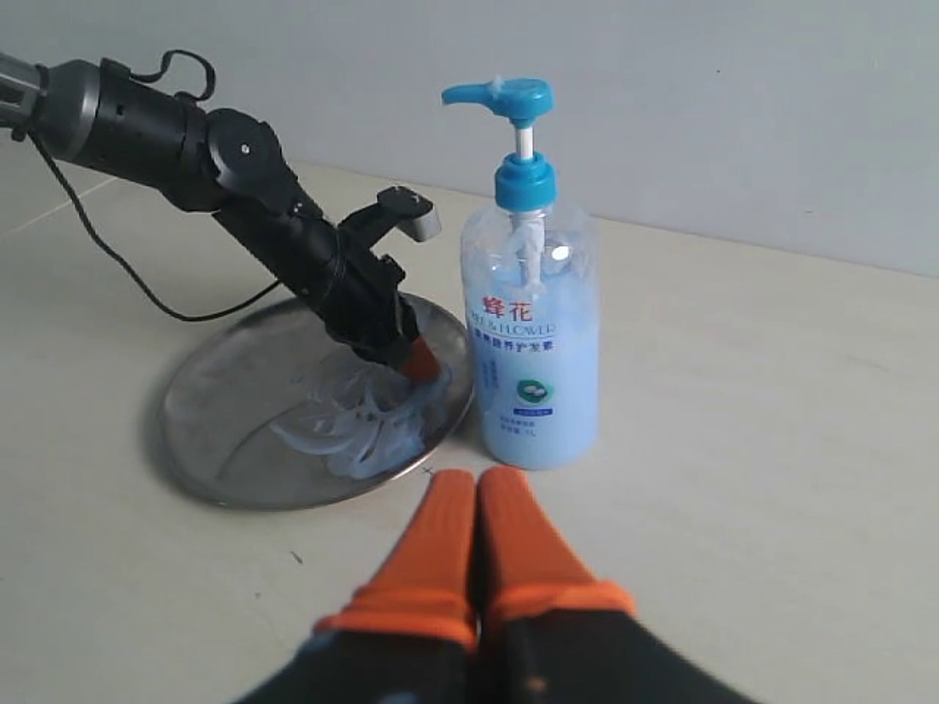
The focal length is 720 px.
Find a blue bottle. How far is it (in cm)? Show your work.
Location: (525, 245)
Opposite edges: (463, 280), (596, 265)
Apparent size = sqrt((596 - 463)^2 + (280 - 265)^2) = 134 px
True size ≈ 8.2 cm
Distance from the camera = focal length * true size / apparent size = 720 * 8.2 / 134 = 44.1 cm
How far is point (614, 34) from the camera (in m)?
0.656
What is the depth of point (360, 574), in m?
0.462
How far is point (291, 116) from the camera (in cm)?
92.2
